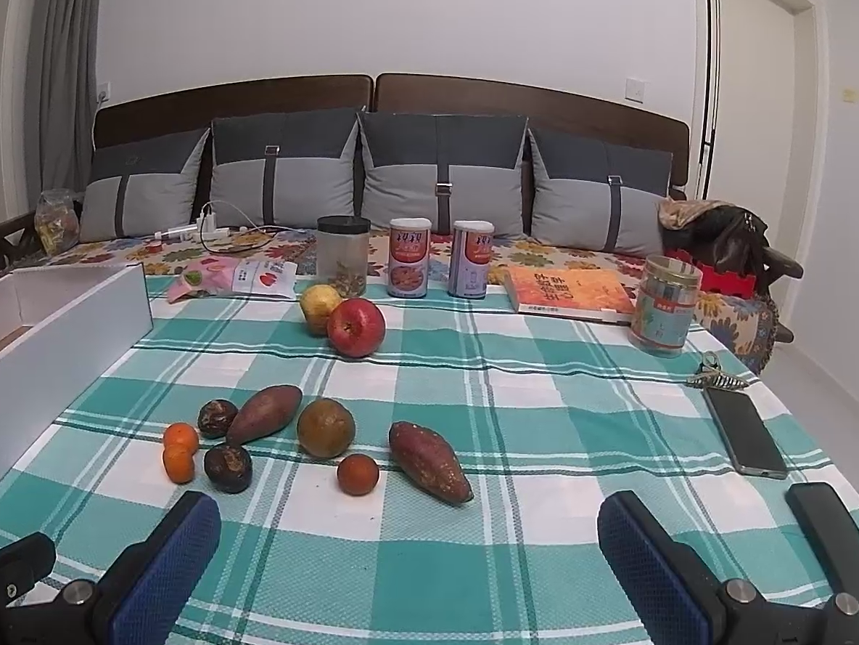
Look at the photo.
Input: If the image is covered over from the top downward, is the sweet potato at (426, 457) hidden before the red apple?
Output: no
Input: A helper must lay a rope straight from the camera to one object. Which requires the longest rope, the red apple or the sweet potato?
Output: the red apple
